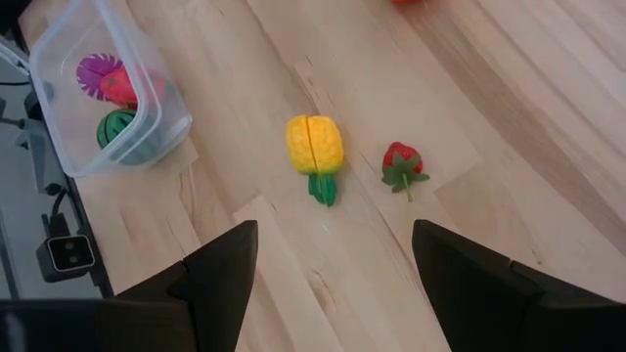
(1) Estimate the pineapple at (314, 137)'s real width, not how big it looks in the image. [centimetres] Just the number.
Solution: 4.2
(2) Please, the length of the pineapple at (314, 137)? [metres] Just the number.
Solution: 0.075
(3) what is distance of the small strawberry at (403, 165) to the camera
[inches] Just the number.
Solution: 9.7
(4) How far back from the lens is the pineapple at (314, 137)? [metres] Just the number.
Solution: 0.260
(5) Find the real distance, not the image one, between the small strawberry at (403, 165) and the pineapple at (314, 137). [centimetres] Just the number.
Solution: 7.4
